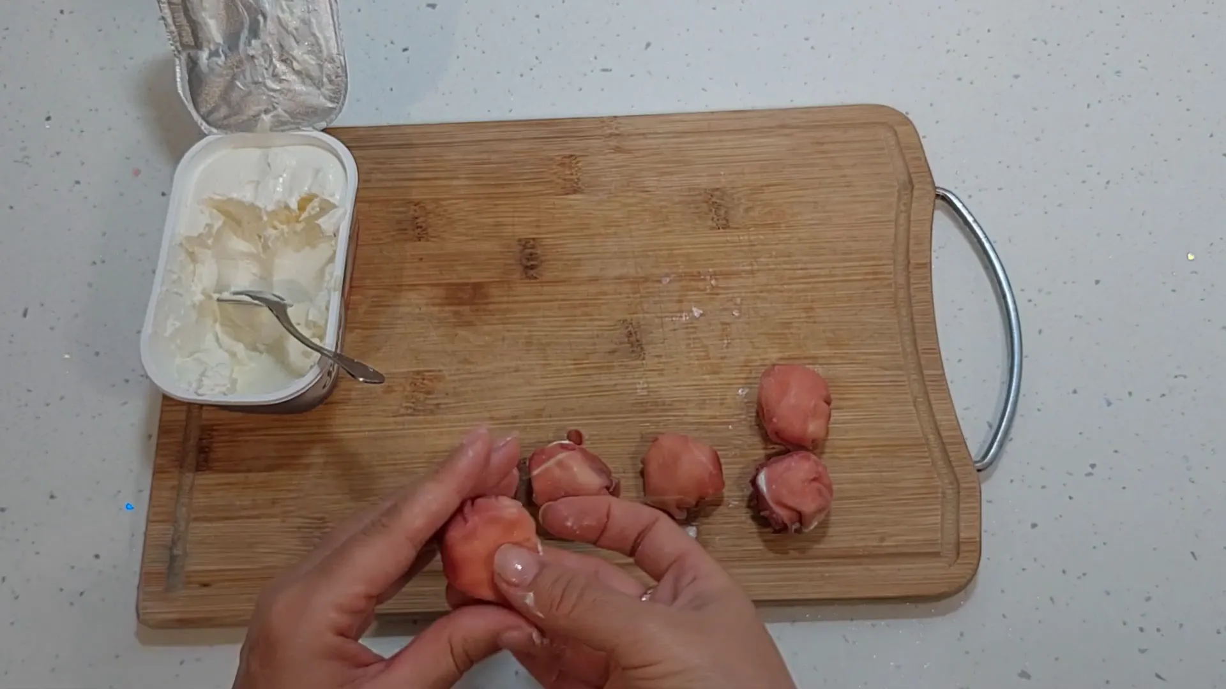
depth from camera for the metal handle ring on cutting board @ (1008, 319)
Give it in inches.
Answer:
22.6 inches
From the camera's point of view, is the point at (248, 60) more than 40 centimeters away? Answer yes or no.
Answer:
Yes
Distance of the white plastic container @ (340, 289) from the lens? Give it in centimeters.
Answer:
51.6 centimeters
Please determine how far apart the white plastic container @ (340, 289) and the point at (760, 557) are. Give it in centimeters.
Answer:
21.6 centimeters
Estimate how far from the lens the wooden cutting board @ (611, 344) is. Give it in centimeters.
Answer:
56.0 centimeters
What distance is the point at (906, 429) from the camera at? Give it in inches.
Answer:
21.5 inches
